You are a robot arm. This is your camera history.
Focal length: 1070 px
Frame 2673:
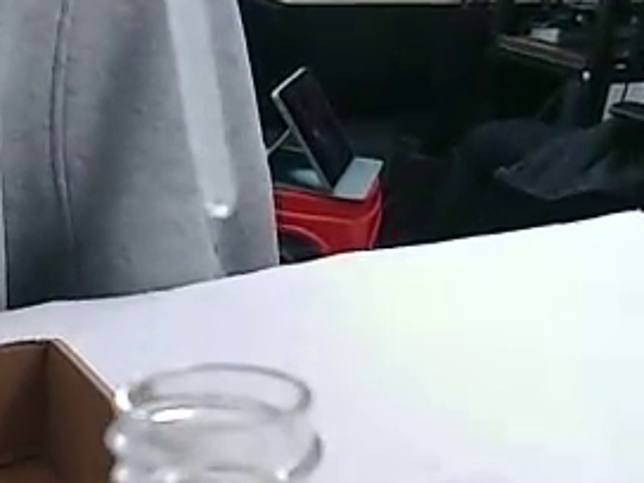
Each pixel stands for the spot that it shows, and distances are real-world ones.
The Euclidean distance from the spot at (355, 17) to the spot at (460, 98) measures 342 mm.
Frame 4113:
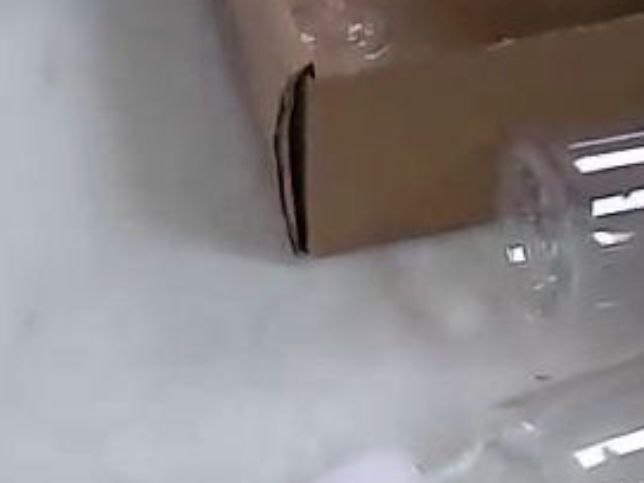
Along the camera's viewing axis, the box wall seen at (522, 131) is 272 mm out.
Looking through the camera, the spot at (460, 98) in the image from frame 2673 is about 2770 mm away.
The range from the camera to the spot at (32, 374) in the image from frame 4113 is 259 mm.
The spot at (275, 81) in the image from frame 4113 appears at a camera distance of 253 mm.
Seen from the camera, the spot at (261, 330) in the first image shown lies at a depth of 581 mm.
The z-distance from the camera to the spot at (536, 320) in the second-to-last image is 634 mm.
